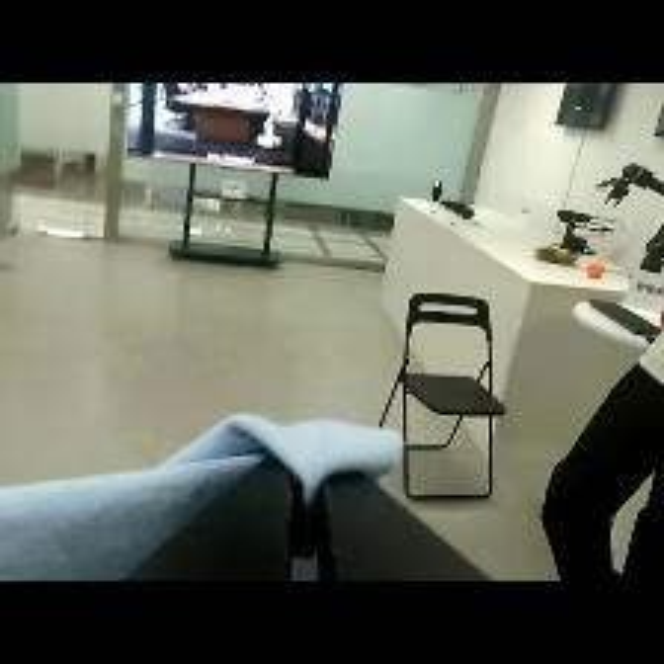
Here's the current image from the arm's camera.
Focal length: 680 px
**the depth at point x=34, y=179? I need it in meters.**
5.254 m

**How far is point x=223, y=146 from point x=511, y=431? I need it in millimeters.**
2664 mm

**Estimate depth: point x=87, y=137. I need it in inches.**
194.8 in

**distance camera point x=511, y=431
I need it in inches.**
127.7 in

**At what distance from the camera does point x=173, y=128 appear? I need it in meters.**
4.496 m

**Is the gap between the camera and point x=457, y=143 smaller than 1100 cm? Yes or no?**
yes

